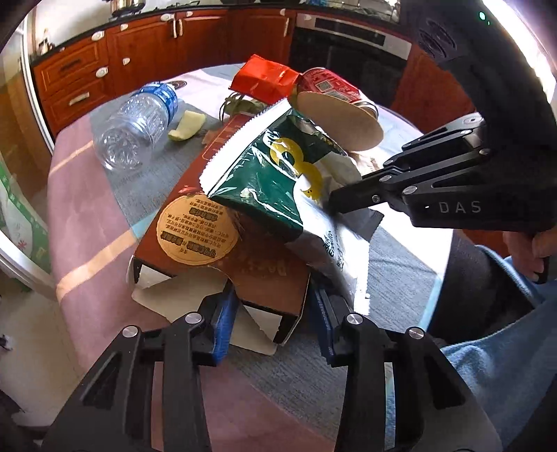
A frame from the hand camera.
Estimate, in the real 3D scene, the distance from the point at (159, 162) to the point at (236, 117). 3.6 in
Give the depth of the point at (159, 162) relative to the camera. 7.5 in
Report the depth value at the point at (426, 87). 21.9 in
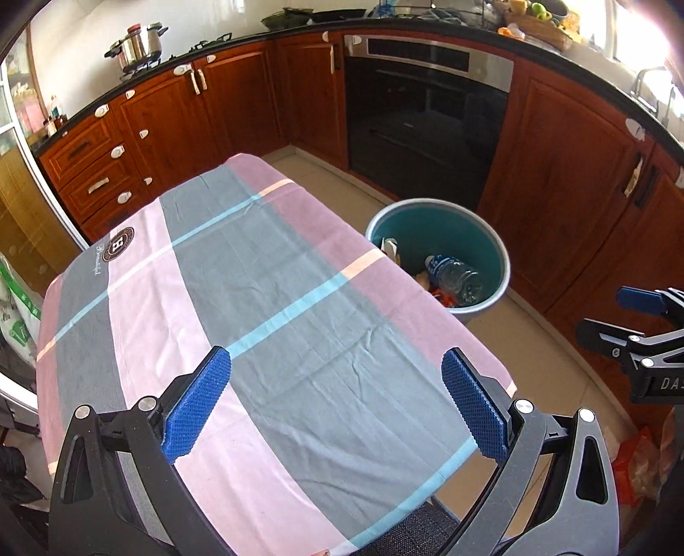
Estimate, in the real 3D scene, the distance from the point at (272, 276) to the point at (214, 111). 45.6 in
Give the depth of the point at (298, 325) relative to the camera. 9.8 in
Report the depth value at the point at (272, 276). 11.4 in
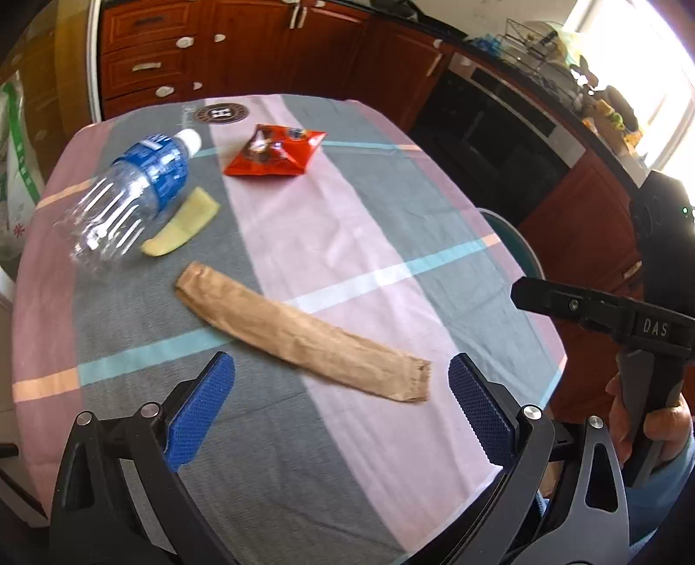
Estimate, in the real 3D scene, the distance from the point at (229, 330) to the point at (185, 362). 1.5 in
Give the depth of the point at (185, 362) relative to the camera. 5.7 in
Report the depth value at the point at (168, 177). 6.5 in
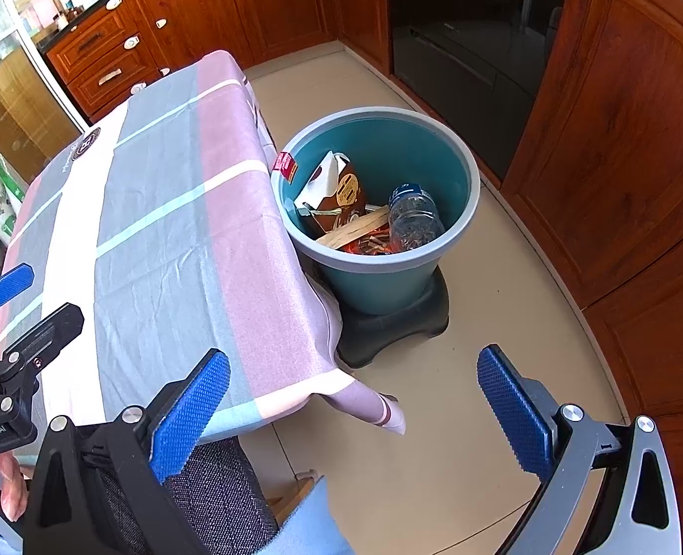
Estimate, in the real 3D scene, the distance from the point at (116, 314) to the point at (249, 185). 6.9 in
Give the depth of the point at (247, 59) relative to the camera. 42.2 in
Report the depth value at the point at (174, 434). 2.7 in
